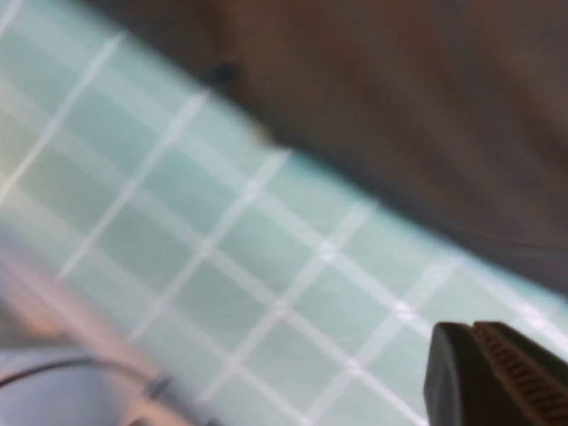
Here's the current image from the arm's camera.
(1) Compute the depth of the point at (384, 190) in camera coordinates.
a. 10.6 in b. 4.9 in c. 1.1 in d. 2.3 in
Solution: a. 10.6 in
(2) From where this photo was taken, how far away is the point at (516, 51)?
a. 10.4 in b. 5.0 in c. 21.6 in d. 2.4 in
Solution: a. 10.4 in
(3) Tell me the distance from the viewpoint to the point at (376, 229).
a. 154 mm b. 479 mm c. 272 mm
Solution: c. 272 mm
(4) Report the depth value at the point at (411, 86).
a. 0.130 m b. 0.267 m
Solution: b. 0.267 m
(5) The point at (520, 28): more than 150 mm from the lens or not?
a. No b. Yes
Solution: b. Yes
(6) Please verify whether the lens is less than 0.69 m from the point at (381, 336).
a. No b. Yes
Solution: b. Yes
